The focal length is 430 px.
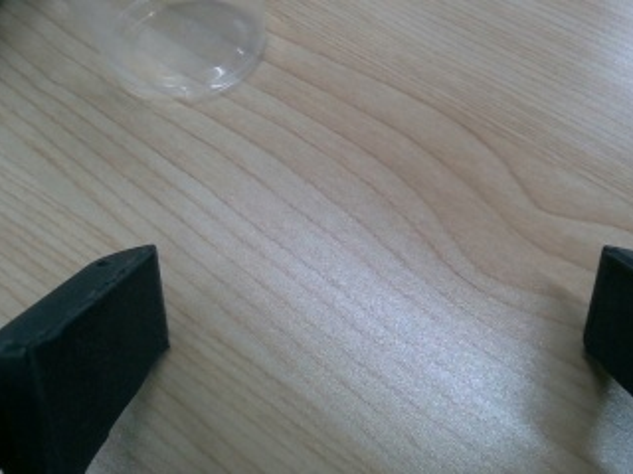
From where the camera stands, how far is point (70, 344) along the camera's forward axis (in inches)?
2.37

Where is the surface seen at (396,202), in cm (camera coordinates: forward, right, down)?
(11.2, 2.1, -0.9)

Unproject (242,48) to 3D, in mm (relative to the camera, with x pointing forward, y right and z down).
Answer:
(138, -23, -60)

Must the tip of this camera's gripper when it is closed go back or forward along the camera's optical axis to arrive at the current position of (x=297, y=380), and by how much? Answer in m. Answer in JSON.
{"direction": "back", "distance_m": 0.017}

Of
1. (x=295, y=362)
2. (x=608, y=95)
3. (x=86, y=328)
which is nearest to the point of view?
(x=86, y=328)

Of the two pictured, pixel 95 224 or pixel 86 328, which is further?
pixel 95 224

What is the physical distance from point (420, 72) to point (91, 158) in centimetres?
9.9

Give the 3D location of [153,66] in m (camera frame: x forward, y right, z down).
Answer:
(0.136, -0.051, -0.053)

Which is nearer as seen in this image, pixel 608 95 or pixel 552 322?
pixel 552 322

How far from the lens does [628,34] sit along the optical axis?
0.14 m

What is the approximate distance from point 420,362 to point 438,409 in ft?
0.03

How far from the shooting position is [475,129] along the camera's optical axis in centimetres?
12.1

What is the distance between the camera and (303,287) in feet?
0.34

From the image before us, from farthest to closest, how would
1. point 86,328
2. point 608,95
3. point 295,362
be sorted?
point 608,95
point 295,362
point 86,328

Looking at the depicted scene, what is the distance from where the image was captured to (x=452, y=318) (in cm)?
9.9

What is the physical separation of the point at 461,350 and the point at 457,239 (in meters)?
0.03

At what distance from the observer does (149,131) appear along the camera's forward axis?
0.410 feet

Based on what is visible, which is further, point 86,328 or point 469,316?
point 469,316

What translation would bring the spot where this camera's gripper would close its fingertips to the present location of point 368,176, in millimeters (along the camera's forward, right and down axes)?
(4, 0, -25)

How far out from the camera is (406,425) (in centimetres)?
9.0

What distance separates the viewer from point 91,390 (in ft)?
0.21

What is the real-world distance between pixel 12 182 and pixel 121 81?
42 mm

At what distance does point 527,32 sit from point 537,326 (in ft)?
0.33

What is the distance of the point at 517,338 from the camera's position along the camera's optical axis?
0.10m

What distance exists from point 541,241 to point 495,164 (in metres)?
0.03

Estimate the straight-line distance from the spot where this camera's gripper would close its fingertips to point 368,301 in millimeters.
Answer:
13

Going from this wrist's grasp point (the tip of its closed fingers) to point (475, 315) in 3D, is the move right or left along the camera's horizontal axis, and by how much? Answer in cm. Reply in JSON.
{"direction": "right", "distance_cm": 2.4}
